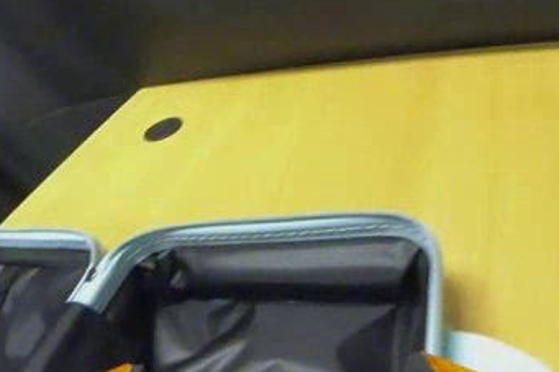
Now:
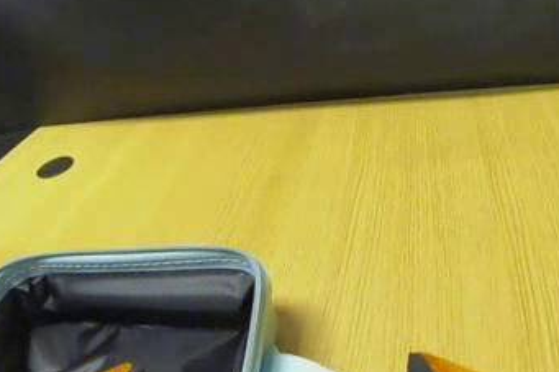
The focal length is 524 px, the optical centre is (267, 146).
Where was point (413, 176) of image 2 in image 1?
[558, 131]
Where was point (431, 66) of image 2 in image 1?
out of view
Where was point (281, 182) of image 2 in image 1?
[418, 140]
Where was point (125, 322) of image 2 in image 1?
[266, 298]
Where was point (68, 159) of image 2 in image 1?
[176, 121]
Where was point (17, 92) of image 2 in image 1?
[116, 54]
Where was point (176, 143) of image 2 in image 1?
[296, 102]
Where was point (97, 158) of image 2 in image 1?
[208, 117]
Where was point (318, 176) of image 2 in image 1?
[458, 132]
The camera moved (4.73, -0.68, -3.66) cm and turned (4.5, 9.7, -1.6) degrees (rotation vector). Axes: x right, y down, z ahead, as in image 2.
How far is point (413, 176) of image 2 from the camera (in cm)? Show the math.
Match in image 1: (558, 131)
Lens distortion: too large to triangulate
Depth by eye: about 51.4 cm
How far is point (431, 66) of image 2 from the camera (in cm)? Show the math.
Match in image 1: out of view, so can't triangulate
Depth by eye: about 62.8 cm
